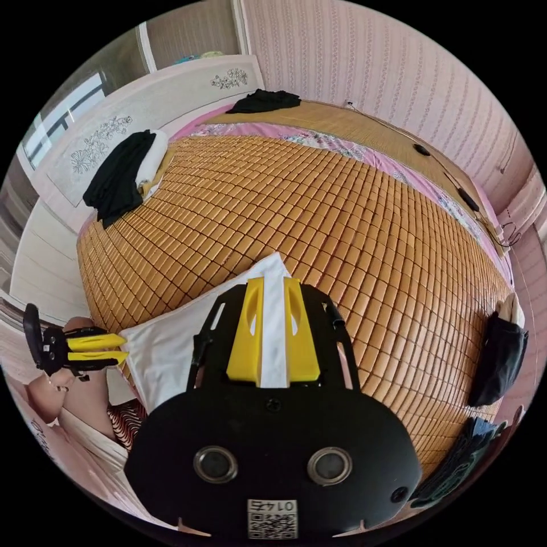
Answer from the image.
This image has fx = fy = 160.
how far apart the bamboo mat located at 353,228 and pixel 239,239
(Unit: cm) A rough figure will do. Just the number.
26
